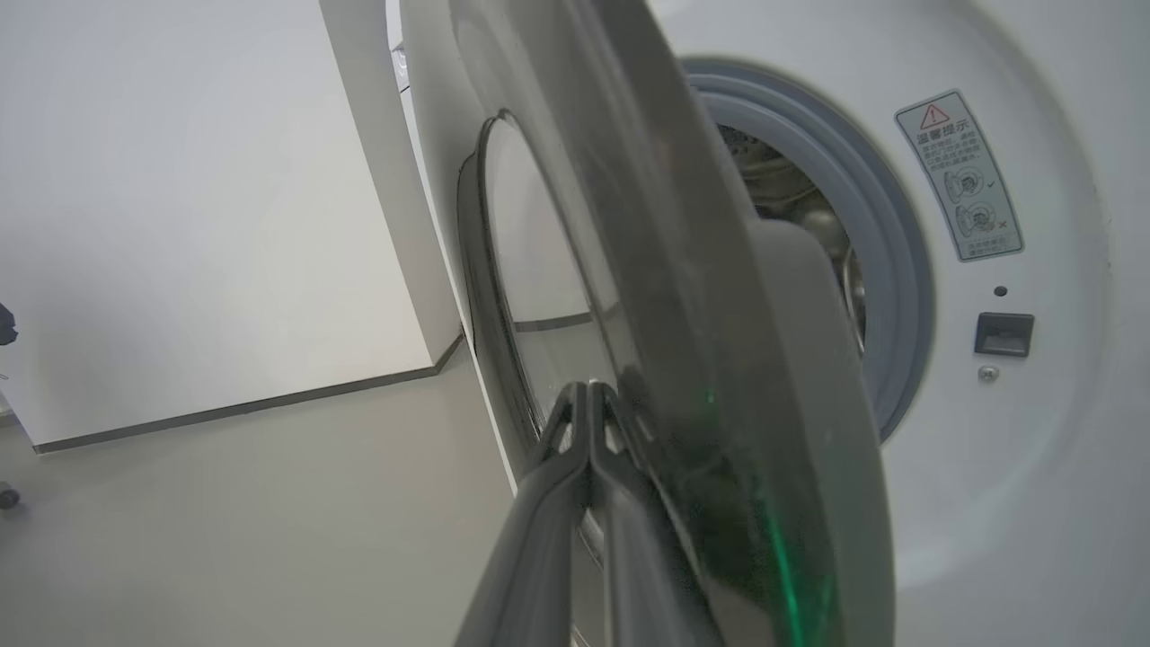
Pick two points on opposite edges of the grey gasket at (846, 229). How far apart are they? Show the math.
Real size ≈ 17.4 cm
Opposite edges: (760, 70), (923, 372)
Apparent size = sqrt((923 - 760)^2 + (372 - 70)^2) = 343 px
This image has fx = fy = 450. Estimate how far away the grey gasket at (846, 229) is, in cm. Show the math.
Depth = focal length * real size / apparent size = 450 * 17.4 / 343 = 22.8 cm
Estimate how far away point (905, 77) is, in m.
0.184
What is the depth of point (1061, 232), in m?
0.166
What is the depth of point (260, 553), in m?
0.831
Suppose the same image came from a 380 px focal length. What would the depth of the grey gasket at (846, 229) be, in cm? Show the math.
Depth = focal length * real size / apparent size = 380 * 17.4 / 343 = 19.3 cm
